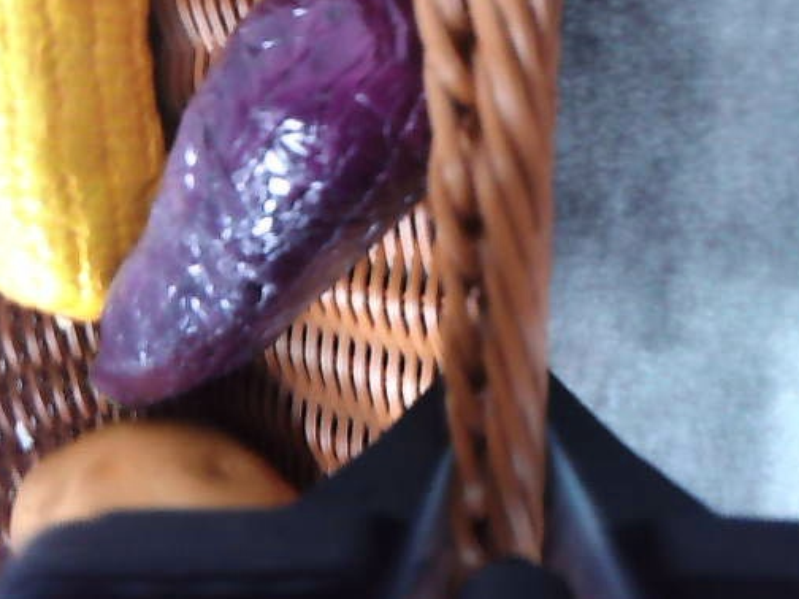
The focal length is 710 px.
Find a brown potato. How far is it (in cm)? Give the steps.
Pixel: (146, 465)
Opposite edges: (16, 495), (255, 454)
Size in the image = √((255 - 16)² + (495 - 454)²) = 242 px
Physical size ≈ 6.0 cm
Depth = focal length · physical size / size in the image = 710 · 6.0 / 242 = 17.6 cm
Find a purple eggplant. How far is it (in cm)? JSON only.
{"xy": [297, 159], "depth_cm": 10.5}
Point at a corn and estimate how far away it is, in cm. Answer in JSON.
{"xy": [75, 151], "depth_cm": 15.2}
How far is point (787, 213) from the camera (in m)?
0.12
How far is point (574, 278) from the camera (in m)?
0.15
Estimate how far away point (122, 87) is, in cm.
15.6
